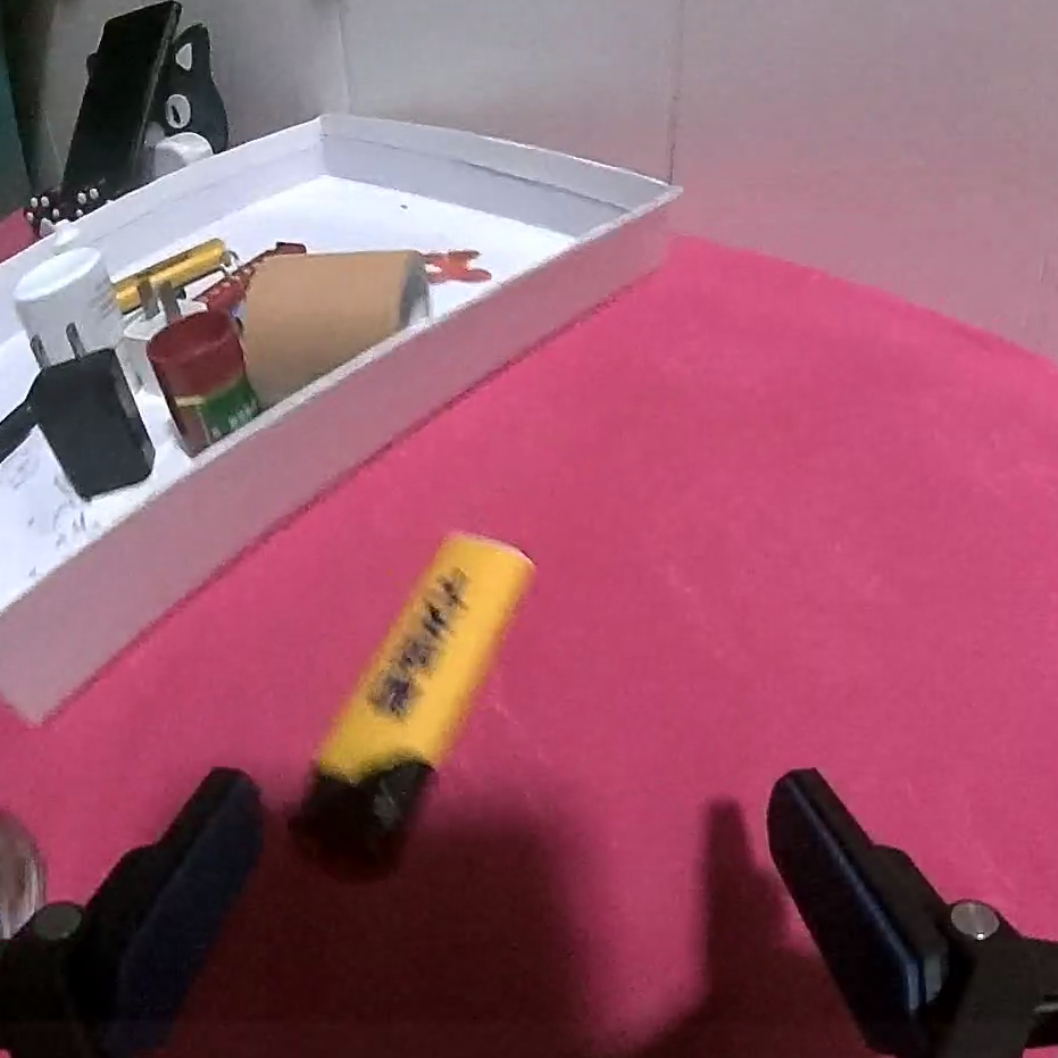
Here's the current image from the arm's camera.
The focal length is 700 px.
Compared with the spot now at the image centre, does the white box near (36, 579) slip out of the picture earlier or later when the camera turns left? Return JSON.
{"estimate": "later"}
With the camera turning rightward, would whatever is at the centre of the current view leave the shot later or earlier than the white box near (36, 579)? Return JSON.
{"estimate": "later"}
